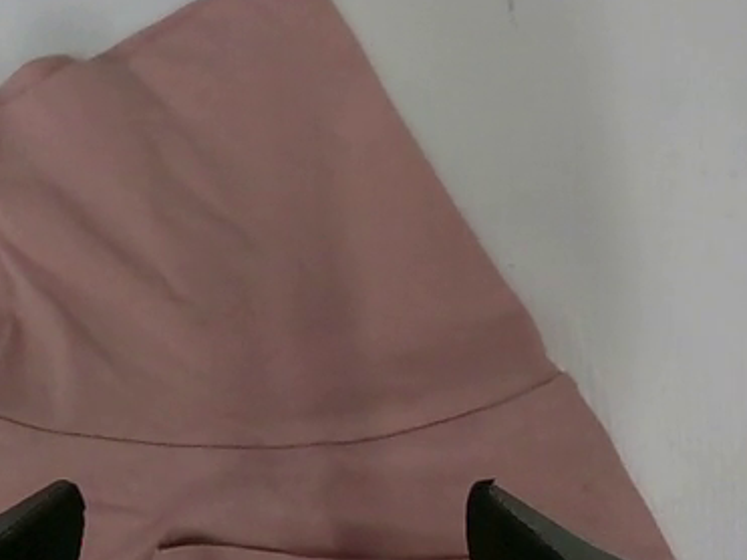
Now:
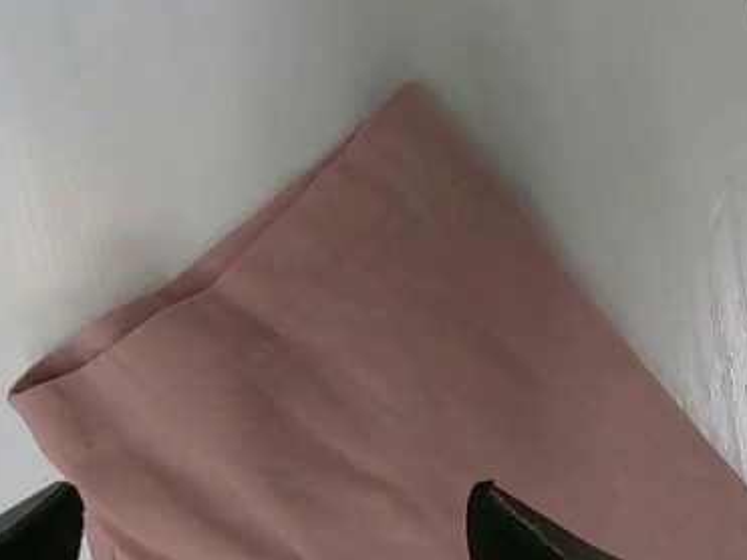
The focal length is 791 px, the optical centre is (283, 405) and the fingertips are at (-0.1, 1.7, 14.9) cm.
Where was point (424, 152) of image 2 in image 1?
out of view
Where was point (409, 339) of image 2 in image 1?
[264, 116]
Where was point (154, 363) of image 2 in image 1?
[69, 103]
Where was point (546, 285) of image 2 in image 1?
[362, 88]
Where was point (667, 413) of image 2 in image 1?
[429, 180]
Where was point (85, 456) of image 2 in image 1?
out of view
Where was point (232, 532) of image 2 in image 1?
[108, 250]
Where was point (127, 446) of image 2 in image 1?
[34, 170]
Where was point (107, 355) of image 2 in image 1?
[32, 92]
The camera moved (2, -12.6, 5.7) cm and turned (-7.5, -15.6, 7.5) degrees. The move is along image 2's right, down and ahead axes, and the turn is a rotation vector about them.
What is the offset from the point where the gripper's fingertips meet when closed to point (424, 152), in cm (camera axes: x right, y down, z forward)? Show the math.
Match in image 1: out of view, so can't triangulate
Depth by eye ≈ 19.3 cm
Right of the camera = (x - centre x) · depth / focal length = (424 - 283) · 19.3 / 791 = 3.4 cm
Down from the camera = (y - centre y) · depth / focal length = (152 - 405) · 19.3 / 791 = -6.2 cm
From the fingertips = (right, down, depth) - fingertips = (3.4, -6.2, 19.3) - (-0.1, 1.7, 14.9) = (3.5, -7.9, 4.4) cm
Between the fingers? no
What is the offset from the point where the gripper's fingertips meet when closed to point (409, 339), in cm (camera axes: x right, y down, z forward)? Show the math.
Match in image 1: (264, 116)
Lens distortion: small
Corrected for the turn = (264, 116) rotated by (7.5, 15.6, -7.5) degrees = (440, -27)
Shift in y = -27 - 339 = -366 px
Pixels from centre = -27 - 405 = -432 px
Depth = (focal length · move down - pixels from centre · move ahead) / shift = (791 · (-12.6) - (-432) · 5.7) / (-366) = (-9966.6 - (-2462.4)) / (-366) = -7504.2 / (-366) = 20.5 cm
Right of the camera = (x - centre x) · depth / focal length = (409 - 283) · 20.5 / 791 = 3.3 cm
Down from the camera = (y - centre y) · depth / focal length = (339 - 405) · 20.5 / 791 = -1.7 cm
From the fingertips = (right, down, depth) - fingertips = (3.3, -1.7, 20.5) - (-0.1, 1.7, 14.9) = (3.4, -3.4, 5.6) cm
Between the fingers? no
